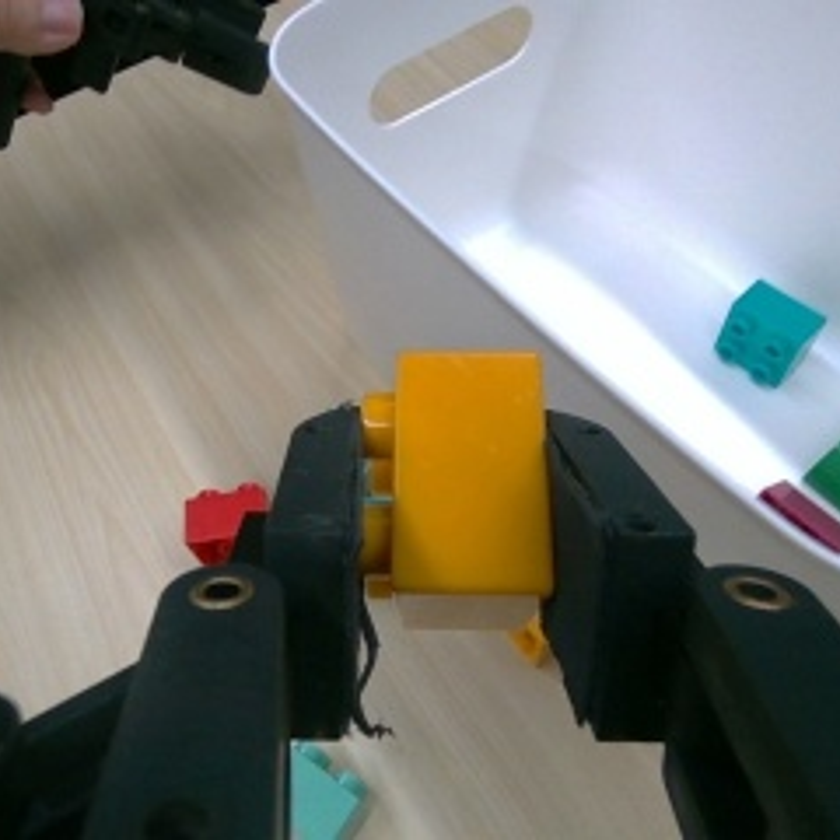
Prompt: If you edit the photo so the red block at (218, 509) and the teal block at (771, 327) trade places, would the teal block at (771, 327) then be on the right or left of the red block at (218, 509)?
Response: left

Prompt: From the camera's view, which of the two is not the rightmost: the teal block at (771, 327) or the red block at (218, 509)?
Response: the red block

